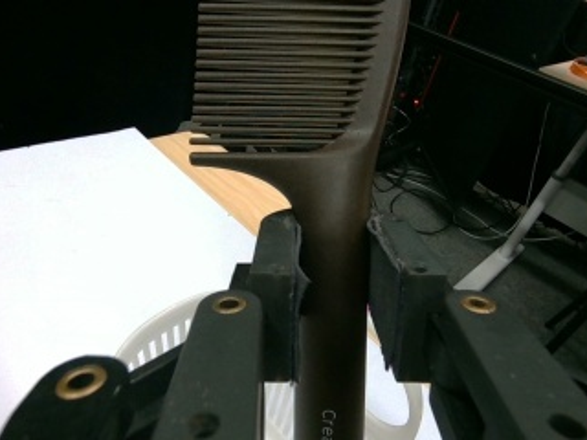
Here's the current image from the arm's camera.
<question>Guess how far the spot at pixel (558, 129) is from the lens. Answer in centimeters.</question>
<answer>That's 137.9 centimeters.</answer>
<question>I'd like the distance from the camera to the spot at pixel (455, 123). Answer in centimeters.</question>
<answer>Its depth is about 155.1 centimeters.</answer>
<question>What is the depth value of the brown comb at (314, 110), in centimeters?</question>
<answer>The brown comb at (314, 110) sits about 8.2 centimeters away.</answer>
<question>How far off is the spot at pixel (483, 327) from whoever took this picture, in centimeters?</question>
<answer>Looks like 6.2 centimeters.</answer>
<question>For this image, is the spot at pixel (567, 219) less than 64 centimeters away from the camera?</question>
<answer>No.</answer>
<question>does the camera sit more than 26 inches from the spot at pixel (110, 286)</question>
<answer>No.</answer>
